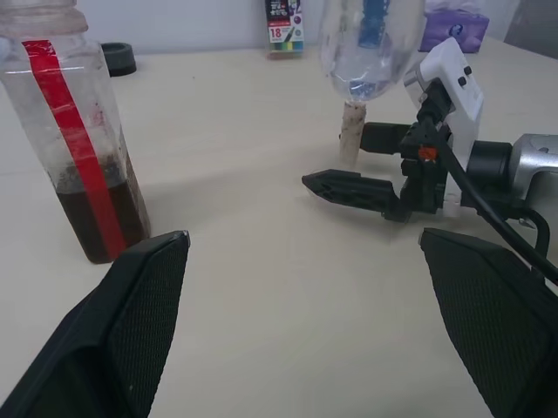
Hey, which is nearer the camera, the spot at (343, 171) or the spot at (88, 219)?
spot at (88, 219)
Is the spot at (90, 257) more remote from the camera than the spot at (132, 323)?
yes
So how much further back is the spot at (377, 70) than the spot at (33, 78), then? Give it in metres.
0.060
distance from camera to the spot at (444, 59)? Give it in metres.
0.210
